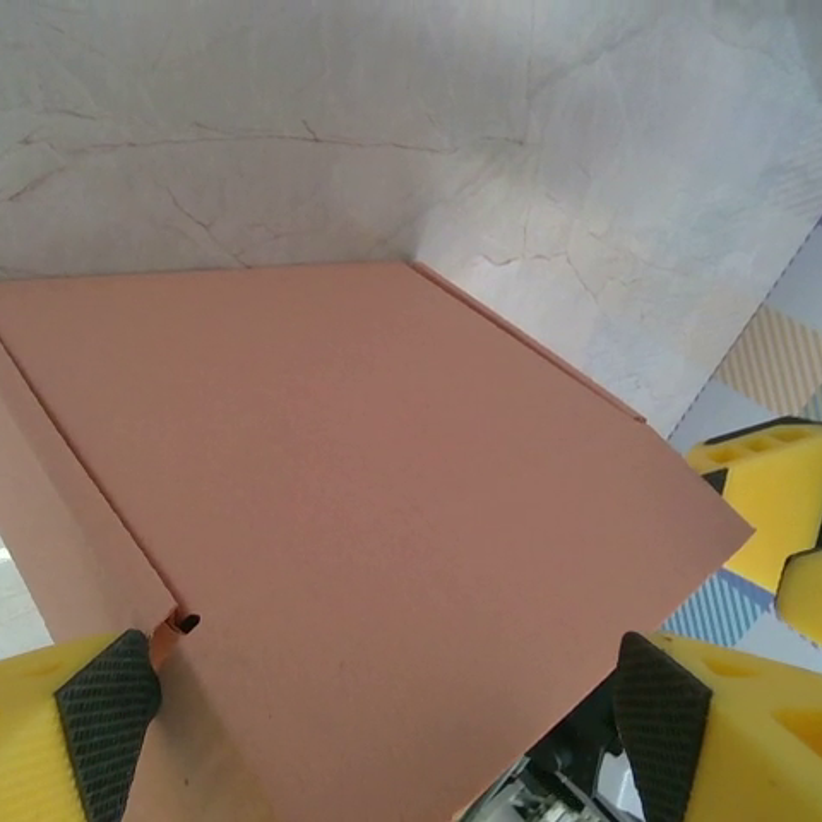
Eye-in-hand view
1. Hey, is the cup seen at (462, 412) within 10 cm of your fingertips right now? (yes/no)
Not found.
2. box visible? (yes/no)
Yes.
